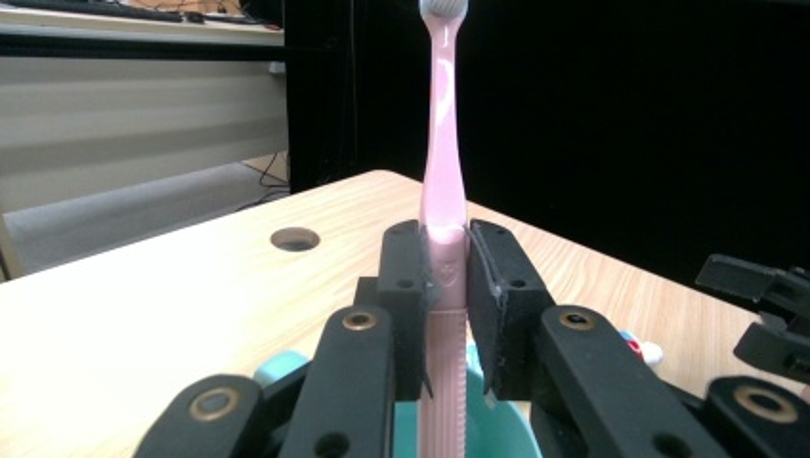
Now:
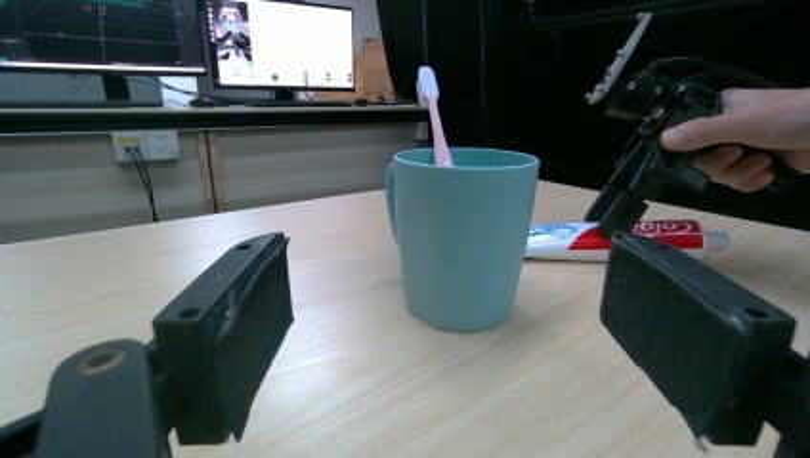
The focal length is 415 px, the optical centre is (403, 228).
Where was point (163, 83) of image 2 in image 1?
out of view
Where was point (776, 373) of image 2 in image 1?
on the gripper
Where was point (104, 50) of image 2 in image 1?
out of view
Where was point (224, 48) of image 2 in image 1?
out of view
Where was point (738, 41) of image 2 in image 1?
[609, 26]
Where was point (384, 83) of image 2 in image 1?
out of view
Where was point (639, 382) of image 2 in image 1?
out of view
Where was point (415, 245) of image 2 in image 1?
out of view
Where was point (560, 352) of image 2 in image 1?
out of view
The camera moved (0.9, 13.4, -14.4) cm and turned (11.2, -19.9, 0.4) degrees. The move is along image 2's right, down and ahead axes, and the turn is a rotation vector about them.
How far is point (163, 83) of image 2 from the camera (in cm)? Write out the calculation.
In image 1: out of view, so can't triangulate
Estimated depth ≈ 157.7 cm
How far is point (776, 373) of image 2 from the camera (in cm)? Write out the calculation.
In image 1: it moves with the camera, so can't triangulate
Estimated depth ≈ 6.0 cm
